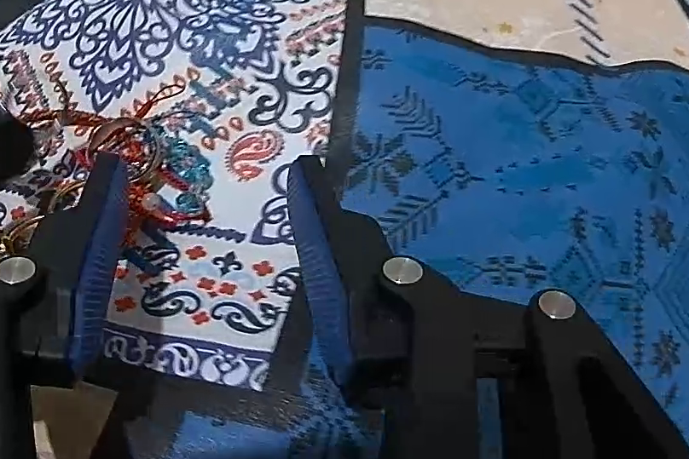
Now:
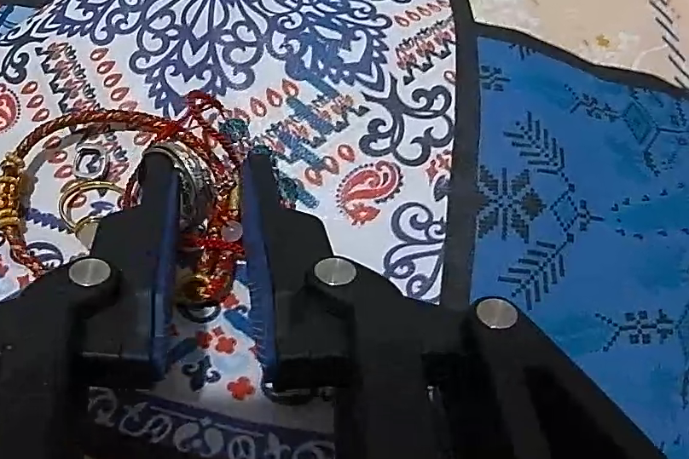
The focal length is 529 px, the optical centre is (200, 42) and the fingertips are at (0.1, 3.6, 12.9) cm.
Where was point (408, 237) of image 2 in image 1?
[285, 191]
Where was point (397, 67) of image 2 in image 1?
[286, 54]
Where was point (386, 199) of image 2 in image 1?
[268, 160]
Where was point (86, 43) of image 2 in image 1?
[37, 49]
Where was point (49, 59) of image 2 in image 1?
[8, 63]
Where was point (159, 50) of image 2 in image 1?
[91, 50]
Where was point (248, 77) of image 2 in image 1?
[159, 66]
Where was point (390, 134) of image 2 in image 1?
[275, 108]
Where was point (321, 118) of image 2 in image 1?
[217, 97]
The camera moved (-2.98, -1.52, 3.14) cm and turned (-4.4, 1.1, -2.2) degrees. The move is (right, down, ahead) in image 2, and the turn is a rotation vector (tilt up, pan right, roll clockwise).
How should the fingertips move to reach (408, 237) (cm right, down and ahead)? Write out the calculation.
In image 1: (285, 191)
Lens distortion: too large to triangulate
Depth by eye: about 11.0 cm
Right of the camera: about 4.8 cm
Down from the camera: about 4.5 cm
From the fingertips = (right, down, depth) - fingertips = (4.8, 4.5, 11.0) - (0.1, 3.6, 12.9) = (4.7, 0.9, -1.9) cm
If I closed now, would that point be between the fingertips? maybe
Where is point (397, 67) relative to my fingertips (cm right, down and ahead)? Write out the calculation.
In image 1: (286, 54)
Lens distortion: too large to triangulate
Depth by eye: about 13.9 cm
Right of the camera: about 5.5 cm
Down from the camera: about 0.7 cm
From the fingertips = (right, down, depth) - fingertips = (5.5, 0.7, 13.9) - (0.1, 3.6, 12.9) = (5.4, -2.9, 1.0) cm
If I closed now, would that point be between the fingertips? no
